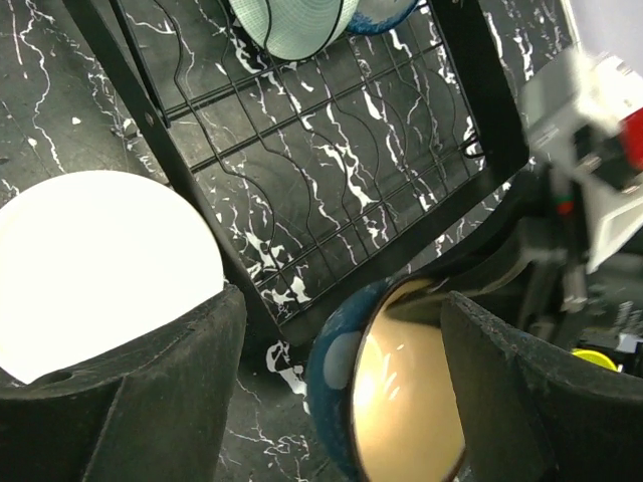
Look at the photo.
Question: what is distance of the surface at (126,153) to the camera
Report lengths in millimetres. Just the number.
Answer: 287

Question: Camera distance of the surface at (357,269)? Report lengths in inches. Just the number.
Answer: 14.7

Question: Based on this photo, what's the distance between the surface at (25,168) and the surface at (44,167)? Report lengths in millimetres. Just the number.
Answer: 9

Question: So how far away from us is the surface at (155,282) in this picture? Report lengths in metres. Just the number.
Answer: 0.246

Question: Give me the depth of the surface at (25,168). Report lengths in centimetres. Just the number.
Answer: 26.1

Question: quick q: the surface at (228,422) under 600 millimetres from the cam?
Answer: yes

